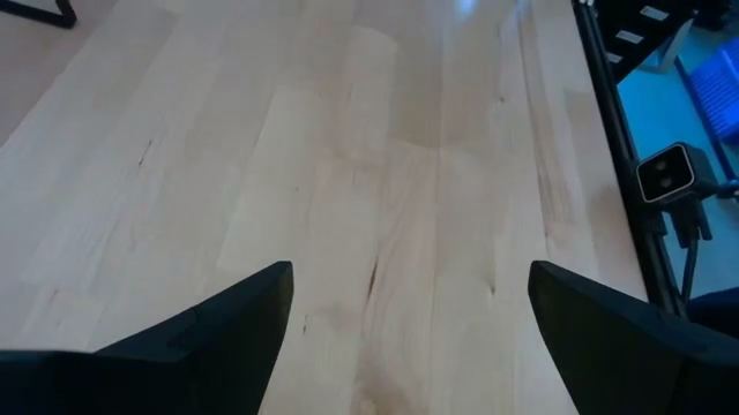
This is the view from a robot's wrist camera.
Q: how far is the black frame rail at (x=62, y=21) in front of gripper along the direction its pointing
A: 210 mm.
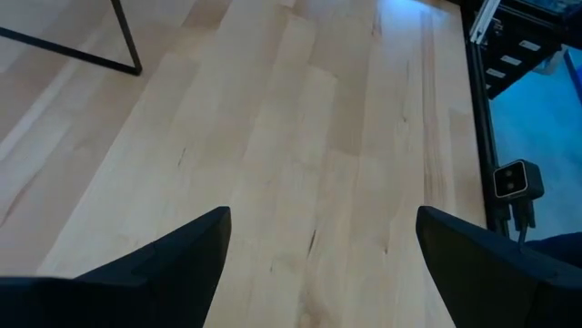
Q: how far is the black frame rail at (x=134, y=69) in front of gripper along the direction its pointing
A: 283 mm.
